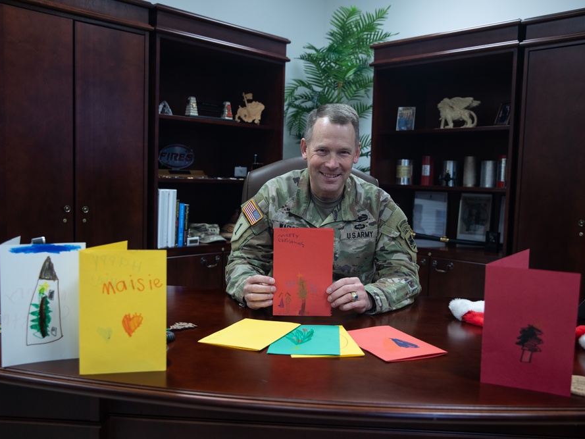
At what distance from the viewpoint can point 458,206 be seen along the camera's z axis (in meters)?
3.41

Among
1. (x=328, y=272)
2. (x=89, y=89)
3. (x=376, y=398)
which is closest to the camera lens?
(x=376, y=398)

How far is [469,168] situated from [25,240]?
253 centimetres

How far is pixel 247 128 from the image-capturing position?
3.46 metres

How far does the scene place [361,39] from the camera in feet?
11.9

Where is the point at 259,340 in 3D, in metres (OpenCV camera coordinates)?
(-0.07, 0.27, 1.14)

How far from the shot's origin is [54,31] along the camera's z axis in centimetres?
240

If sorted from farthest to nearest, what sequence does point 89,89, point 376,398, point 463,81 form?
point 463,81
point 89,89
point 376,398

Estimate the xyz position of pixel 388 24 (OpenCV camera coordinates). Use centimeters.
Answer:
(71, -144, 378)

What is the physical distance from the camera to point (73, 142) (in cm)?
249

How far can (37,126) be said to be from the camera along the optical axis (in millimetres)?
2386

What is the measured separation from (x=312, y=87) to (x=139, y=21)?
1.58 metres

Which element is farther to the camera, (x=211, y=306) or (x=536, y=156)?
(x=536, y=156)

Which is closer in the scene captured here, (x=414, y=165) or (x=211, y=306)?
(x=211, y=306)

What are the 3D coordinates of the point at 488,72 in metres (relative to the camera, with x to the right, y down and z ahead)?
(1.24, -0.93, 3.21)

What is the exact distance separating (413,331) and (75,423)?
768 millimetres

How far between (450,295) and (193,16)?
215 cm

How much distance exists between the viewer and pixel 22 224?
2.39m

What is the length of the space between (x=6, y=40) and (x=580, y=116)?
2740 millimetres

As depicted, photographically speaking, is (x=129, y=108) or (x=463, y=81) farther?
(x=463, y=81)

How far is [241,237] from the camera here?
1.72m

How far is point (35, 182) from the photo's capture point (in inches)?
94.6

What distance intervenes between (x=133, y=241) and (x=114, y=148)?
50cm
